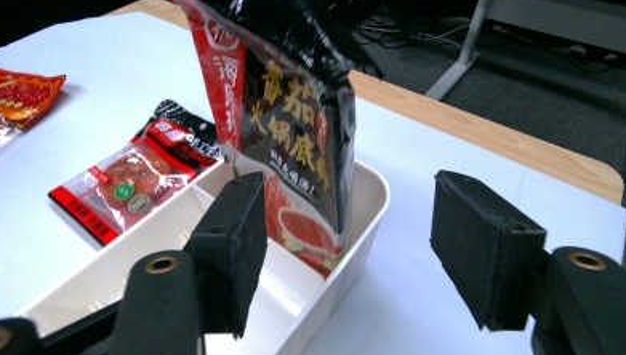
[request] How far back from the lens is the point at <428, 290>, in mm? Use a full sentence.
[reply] From the viewpoint of this photo, the point at <428, 290> is 267 mm away.
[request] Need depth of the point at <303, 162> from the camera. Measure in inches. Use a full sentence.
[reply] The point at <303, 162> sits 7.1 in from the camera.
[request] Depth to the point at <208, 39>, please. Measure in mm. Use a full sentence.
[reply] Relative to the camera, the point at <208, 39> sits at a depth of 203 mm.
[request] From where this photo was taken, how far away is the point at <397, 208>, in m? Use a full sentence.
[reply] Along the camera's viewing axis, the point at <397, 208> is 0.316 m out.
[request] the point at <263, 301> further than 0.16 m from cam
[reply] yes
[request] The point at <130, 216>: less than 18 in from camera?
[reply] yes
